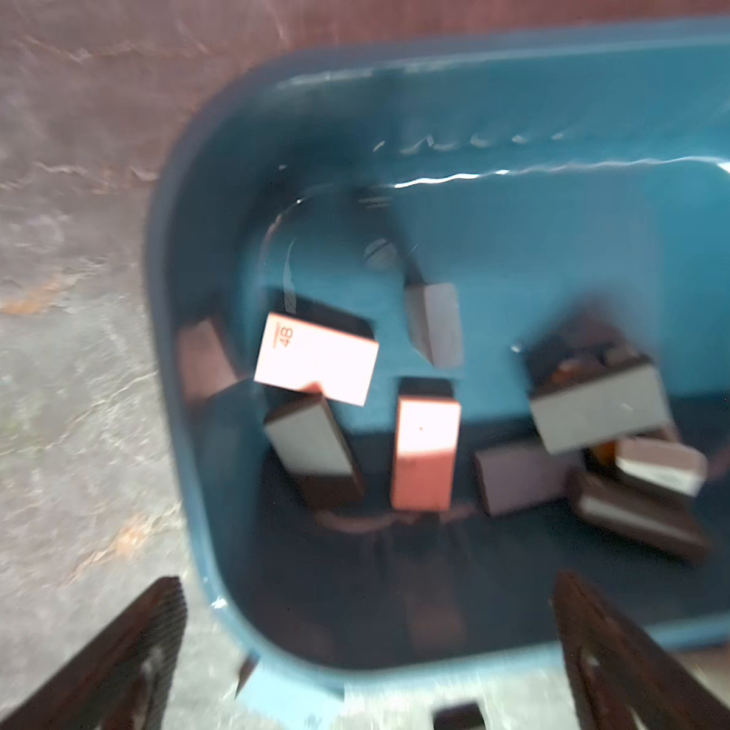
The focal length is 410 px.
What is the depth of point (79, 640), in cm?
18.5
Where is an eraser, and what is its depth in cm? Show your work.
Pixel: (313, 358)
Edge pixels: (261, 346), (372, 372)
Span in pixels = sqrt((372 - 261)^2 + (372 - 346)^2) = 114 px
Real span: about 4.4 cm
Depth = focal length * real span / span in pixels = 410 * 4.4 / 114 = 15.8 cm
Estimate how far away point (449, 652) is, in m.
0.128
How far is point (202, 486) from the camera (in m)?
0.111
